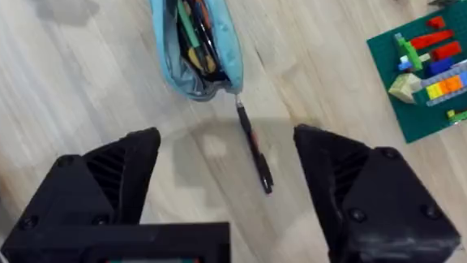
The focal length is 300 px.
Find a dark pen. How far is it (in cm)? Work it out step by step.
Position in the image: (254, 151)
Edges: (237, 96), (271, 192)
Apparent size = √((271 − 237)² + (192 − 96)²) = 102 px
True size ≈ 14.2 cm
Depth = focal length × true size / apparent size = 300 × 14.2 / 102 = 41.8 cm
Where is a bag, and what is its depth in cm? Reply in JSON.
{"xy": [193, 36], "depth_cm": 37.3}
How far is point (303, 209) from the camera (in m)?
0.422
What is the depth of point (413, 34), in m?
0.419
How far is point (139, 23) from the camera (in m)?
0.408
